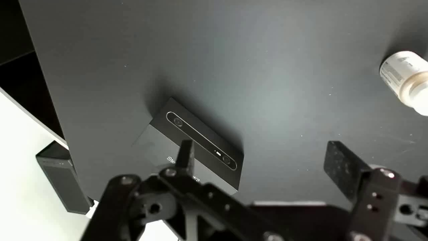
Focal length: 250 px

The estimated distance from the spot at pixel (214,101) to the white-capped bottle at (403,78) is 0.292m.
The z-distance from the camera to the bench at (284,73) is 0.416m.
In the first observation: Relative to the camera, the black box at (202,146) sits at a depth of 0.463m.
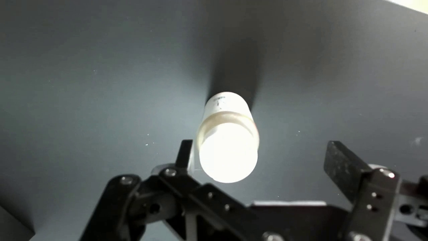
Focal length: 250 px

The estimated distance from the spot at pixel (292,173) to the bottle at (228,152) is 0.157m.
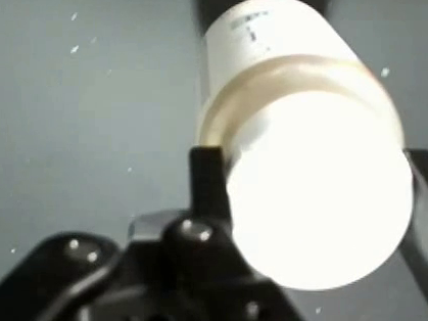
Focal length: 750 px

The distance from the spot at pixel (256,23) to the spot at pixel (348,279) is 0.085m.
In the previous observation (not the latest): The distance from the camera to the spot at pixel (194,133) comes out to 0.283m.
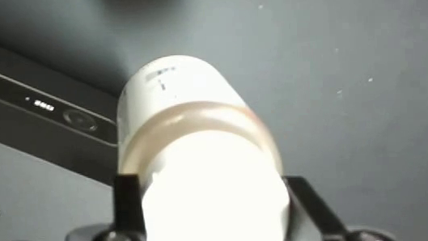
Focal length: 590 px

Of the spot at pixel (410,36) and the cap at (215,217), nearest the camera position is the cap at (215,217).
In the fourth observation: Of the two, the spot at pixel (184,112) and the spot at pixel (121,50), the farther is the spot at pixel (121,50).
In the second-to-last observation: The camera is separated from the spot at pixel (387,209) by 0.162m.
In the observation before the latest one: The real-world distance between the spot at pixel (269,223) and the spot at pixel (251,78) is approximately 0.038m.
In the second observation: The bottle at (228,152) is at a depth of 0.170m.
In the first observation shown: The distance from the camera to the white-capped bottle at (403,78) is 0.313m.
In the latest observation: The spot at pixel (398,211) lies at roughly 0.430m from the camera.
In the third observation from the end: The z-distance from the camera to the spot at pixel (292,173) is 0.296m.
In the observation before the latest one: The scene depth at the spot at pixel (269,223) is 0.163m.
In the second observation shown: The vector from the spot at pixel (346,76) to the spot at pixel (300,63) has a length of 0.051m.
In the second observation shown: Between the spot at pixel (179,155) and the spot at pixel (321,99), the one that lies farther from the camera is the spot at pixel (321,99).
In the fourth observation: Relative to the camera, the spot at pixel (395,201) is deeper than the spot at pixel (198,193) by 0.263m.
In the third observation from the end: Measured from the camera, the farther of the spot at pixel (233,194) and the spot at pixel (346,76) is the spot at pixel (233,194).
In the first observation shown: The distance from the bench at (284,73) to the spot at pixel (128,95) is 0.315m.
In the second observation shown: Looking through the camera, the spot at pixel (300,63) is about 0.255m away.
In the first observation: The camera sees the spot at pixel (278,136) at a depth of 0.488m.
